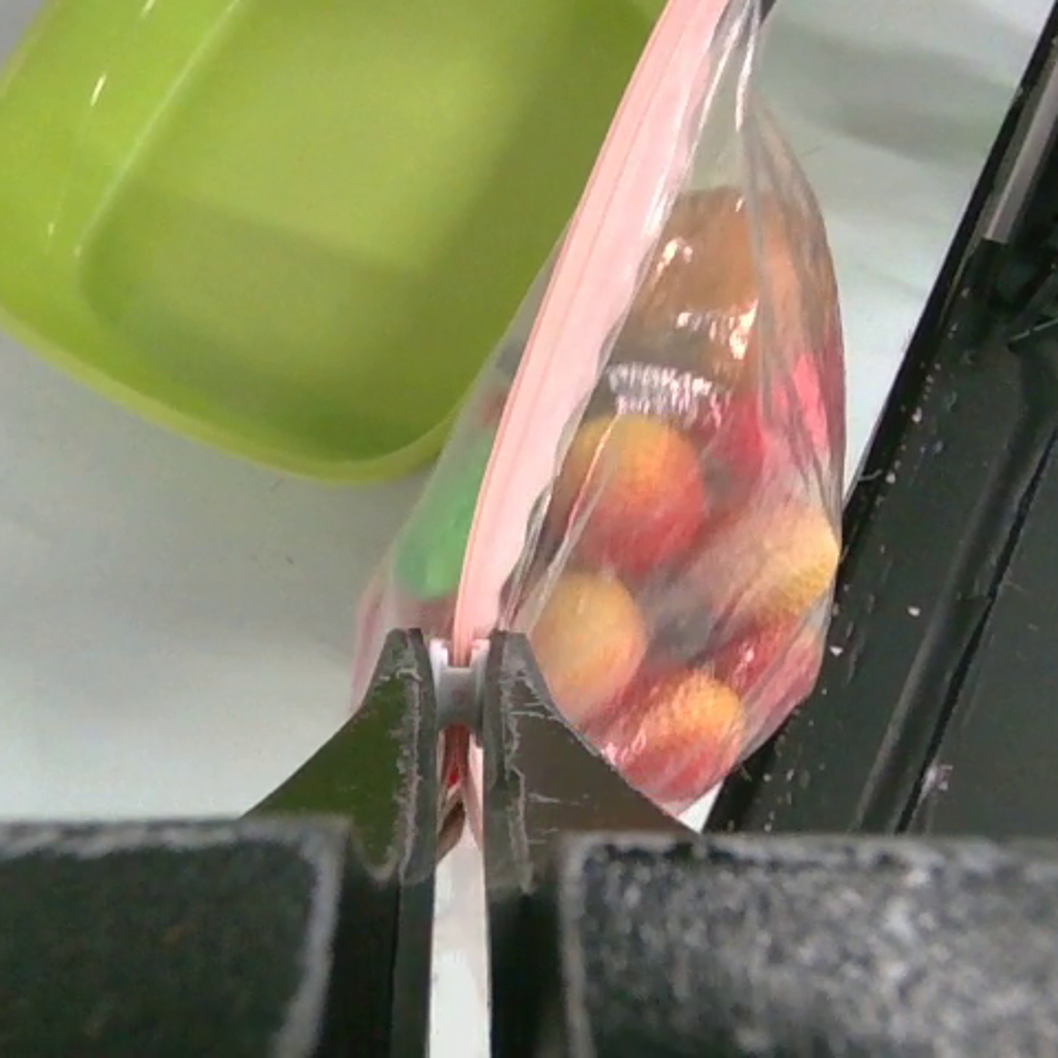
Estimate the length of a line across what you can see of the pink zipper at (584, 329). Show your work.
Real span ≈ 1.0 cm
Edge pixels: (541, 312), (609, 339)
Apparent span = √((609 - 541)² + (339 - 312)²) = 73 px
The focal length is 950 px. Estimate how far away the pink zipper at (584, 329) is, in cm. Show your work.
Depth = focal length · real span / apparent span = 950 · 1.0 / 73 = 13.0 cm
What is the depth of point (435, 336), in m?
0.463
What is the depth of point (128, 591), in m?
0.450
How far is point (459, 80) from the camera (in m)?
0.496
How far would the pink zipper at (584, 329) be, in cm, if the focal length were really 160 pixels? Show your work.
Depth = focal length · real span / apparent span = 160 · 1.0 / 73 = 2.2 cm
